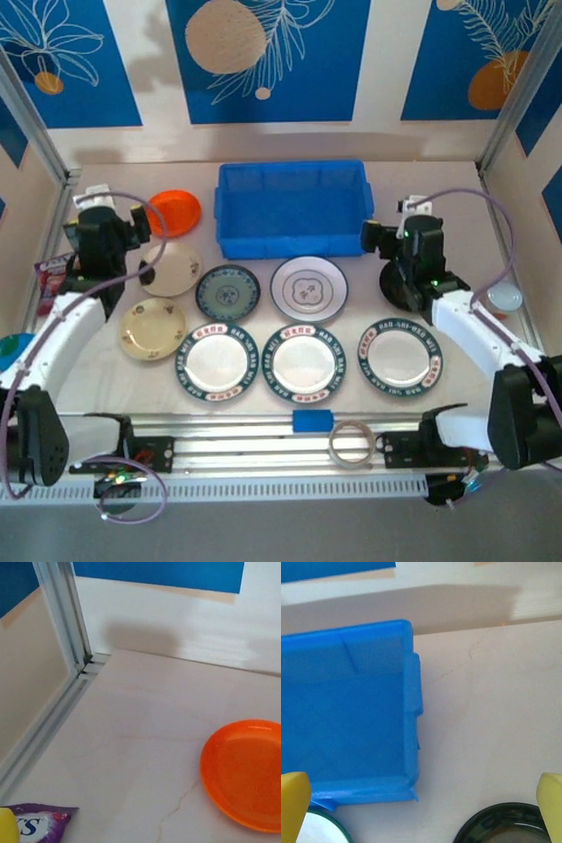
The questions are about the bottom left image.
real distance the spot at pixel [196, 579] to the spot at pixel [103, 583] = 0.147 m
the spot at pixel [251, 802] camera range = 0.333 m
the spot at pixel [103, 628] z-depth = 0.541 m
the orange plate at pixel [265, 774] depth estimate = 0.356 m
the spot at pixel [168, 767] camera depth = 0.379 m
